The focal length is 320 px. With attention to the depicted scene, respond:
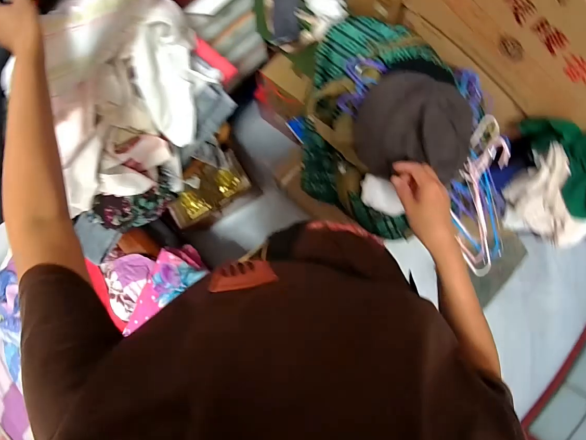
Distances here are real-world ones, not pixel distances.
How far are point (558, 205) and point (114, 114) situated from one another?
36.35 inches

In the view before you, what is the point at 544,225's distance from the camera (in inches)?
22.01

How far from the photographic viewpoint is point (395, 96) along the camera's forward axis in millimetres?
518

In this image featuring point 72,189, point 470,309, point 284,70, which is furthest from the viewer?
point 284,70

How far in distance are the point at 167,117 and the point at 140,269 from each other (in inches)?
21.71

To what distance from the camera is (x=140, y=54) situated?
1.676 feet

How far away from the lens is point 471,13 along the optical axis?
431 millimetres

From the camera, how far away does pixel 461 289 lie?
0.38m

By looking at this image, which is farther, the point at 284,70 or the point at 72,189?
the point at 284,70

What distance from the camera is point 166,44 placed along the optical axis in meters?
0.55

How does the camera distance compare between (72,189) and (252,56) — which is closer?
(72,189)

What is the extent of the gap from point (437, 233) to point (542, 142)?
0.36 meters

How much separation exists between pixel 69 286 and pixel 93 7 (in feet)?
1.30

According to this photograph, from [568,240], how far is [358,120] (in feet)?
1.87

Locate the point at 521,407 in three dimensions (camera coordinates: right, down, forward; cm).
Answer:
(180.2, 154.2, 172.5)

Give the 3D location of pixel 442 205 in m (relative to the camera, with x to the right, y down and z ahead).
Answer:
(0.206, -0.017, 0.406)

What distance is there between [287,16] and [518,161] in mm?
679

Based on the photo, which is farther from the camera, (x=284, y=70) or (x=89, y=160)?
(x=284, y=70)

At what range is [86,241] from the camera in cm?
69.6

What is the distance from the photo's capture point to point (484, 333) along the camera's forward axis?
14.38 inches

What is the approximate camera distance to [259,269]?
33.0 cm

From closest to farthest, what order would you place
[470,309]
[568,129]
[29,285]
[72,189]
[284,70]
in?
[29,285]
[470,309]
[568,129]
[72,189]
[284,70]

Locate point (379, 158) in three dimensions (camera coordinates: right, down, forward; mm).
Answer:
(156, -108, 555)
